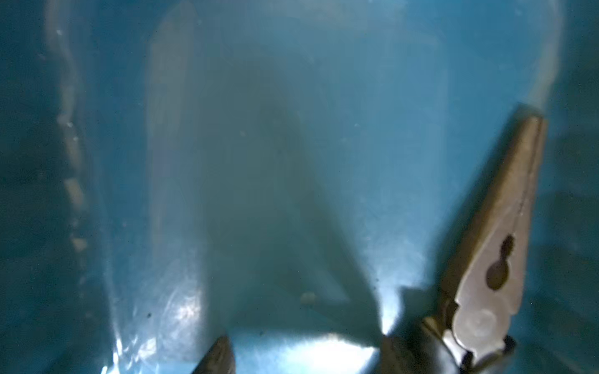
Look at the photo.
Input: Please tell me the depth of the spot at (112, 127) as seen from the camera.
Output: 3.4 inches
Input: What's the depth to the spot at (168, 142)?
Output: 3.4 inches
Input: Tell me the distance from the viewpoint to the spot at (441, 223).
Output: 3.7 inches
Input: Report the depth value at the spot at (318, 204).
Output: 3.6 inches
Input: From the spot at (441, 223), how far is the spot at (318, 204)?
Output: 1.7 inches
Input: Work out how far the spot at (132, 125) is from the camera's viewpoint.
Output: 3.4 inches
